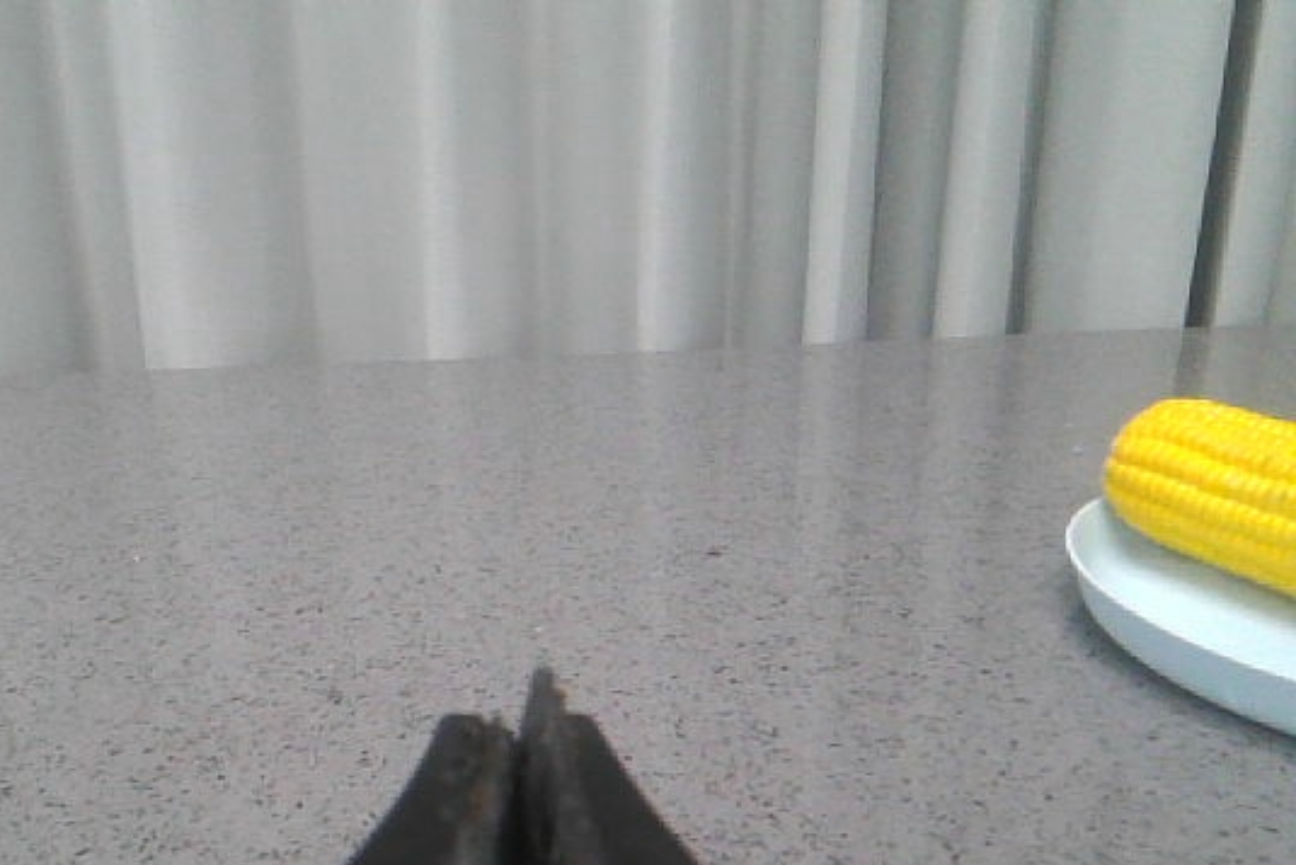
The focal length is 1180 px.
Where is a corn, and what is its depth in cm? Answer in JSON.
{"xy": [1202, 471], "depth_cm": 36.5}
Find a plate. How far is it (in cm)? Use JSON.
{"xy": [1229, 616], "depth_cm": 36.0}
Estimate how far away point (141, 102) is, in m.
0.669
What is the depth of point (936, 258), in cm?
75.8
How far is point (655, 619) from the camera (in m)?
0.376
